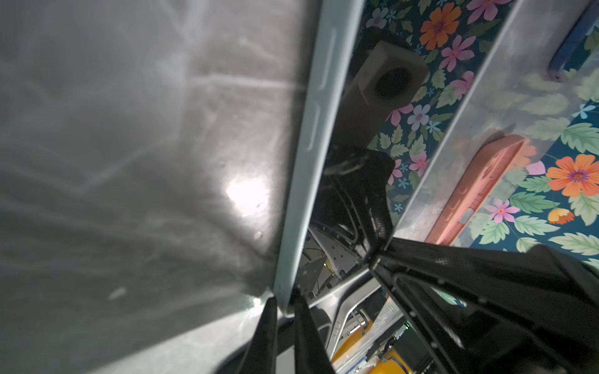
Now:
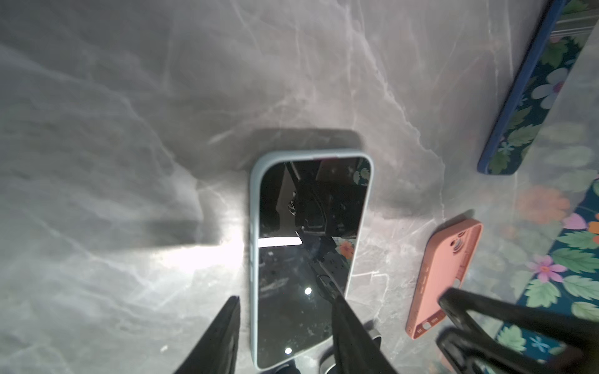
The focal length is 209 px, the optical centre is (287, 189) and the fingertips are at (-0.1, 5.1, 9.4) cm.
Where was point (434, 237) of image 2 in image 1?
[482, 152]
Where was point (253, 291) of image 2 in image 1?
[314, 163]
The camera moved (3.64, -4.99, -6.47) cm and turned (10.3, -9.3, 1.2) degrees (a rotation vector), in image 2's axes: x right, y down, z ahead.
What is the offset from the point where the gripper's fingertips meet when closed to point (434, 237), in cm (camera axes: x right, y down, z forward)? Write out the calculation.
In image 1: (482, 152)
Lens distortion: small
Corrected for the turn = (482, 152) rotated by (-10.3, 9.3, -1.2) degrees = (552, 181)
Parallax in x = 552 − 434 = 118 px
Pixels from centre = 552 − 287 = 265 px
Depth = (focal length × move right − pixels from centre × move ahead) / parallax = (209 × 3.64 − 265 × (-6.47)) / 118 = (760.76 − (-1714.55)) / 118 = 2475.31 / 118 = 21.0 cm
Right of the camera ≈ 14.9 cm
Down from the camera ≈ 4.6 cm
From the fingertips = (right, down, depth) − fingertips = (14.9, 4.6, 21.0) − (-0.1, 5.1, 9.4) = (15.0, -0.5, 11.6) cm
Between the fingers? no
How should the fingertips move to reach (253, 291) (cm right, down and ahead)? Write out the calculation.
In image 1: (314, 163)
Lens distortion: small
Corrected for the turn = (314, 163) rotated by (-10.3, 9.3, -1.2) degrees = (349, 200)
Parallax in x = 349 − 253 = 96 px
Pixels from centre = 349 − 287 = 62 px
Depth = (focal length × move right − pixels from centre × move ahead) / parallax = (209 × 3.64 − 62 × (-6.47)) / 96 = (760.76 − (-401.14)) / 96 = 1161.9 / 96 = 12.1 cm
Right of the camera ≈ -2.0 cm
Down from the camera ≈ 5.5 cm
From the fingertips = (right, down, depth) − fingertips = (-2.0, 5.5, 12.1) − (-0.1, 5.1, 9.4) = (-1.9, 0.4, 2.7) cm
Between the fingers? no
